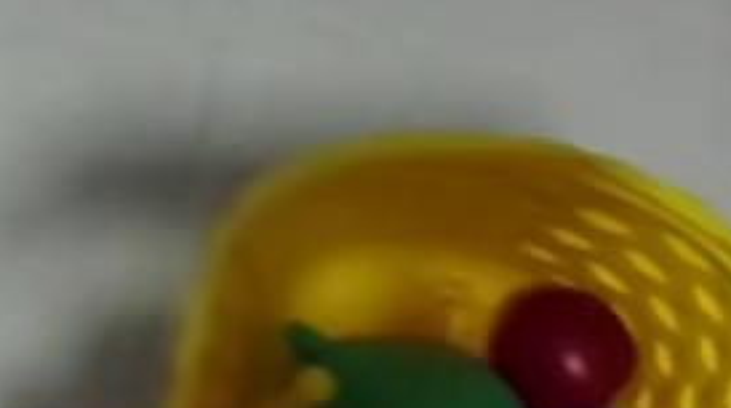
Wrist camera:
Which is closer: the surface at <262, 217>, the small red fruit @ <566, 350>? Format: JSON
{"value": "surface at <262, 217>"}
